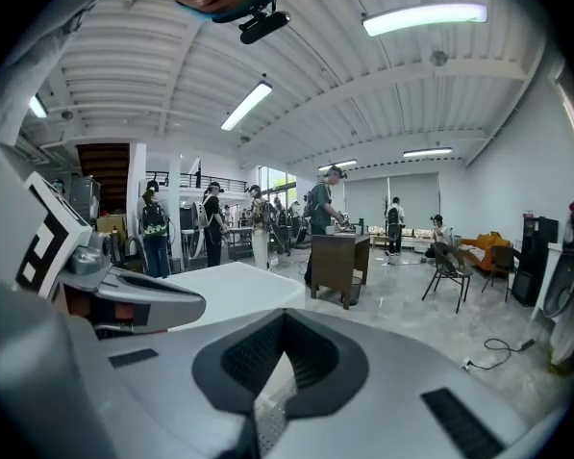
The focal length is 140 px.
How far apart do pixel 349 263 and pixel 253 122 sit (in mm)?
3014

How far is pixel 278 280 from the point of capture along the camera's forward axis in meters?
0.809

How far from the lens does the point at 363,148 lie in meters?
3.259

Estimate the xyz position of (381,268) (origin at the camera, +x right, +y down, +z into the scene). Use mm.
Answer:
(1847, 755, 2488)

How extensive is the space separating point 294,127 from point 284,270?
9.674 feet

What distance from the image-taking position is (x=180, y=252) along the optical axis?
2.498 metres

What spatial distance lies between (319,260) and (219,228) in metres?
1.616

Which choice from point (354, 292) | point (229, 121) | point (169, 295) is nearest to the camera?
point (169, 295)

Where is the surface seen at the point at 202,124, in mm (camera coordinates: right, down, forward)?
(-1673, -2120, 2296)

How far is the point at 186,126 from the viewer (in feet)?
7.268

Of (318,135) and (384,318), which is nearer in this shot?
(384,318)

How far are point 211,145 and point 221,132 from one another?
0.494m

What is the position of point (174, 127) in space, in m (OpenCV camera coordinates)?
(-2.247, -2.091, 2.132)

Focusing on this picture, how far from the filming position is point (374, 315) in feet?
3.797

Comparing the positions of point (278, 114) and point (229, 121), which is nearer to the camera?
point (229, 121)

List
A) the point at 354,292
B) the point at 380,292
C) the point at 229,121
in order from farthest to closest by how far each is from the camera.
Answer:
the point at 229,121 > the point at 380,292 > the point at 354,292

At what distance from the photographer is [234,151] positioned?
3417mm

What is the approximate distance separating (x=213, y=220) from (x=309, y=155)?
336.2 centimetres

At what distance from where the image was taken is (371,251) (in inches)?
162.20

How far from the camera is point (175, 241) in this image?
2440mm

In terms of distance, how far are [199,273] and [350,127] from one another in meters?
3.616

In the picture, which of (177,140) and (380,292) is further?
(177,140)

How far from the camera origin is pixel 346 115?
2.256 metres
